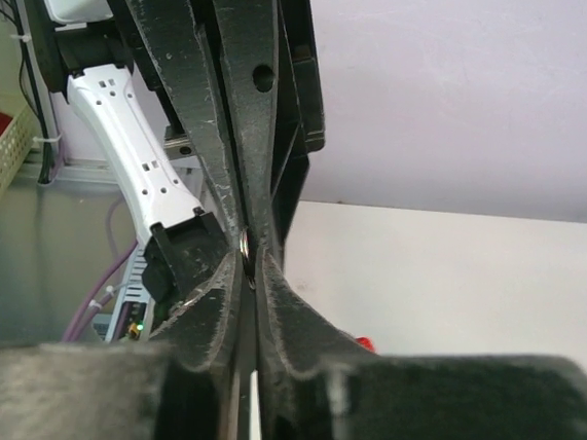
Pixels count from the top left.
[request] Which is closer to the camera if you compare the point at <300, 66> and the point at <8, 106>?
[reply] The point at <300, 66>.
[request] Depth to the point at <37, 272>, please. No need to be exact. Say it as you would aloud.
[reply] Fifty-three centimetres.
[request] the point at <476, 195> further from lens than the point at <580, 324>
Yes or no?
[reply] Yes.
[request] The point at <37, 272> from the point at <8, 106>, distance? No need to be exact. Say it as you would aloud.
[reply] Thirty-five centimetres.
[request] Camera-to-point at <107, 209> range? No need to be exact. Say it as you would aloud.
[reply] Sixty-four centimetres.
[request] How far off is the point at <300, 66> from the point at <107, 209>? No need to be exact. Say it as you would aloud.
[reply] Fifty-five centimetres.
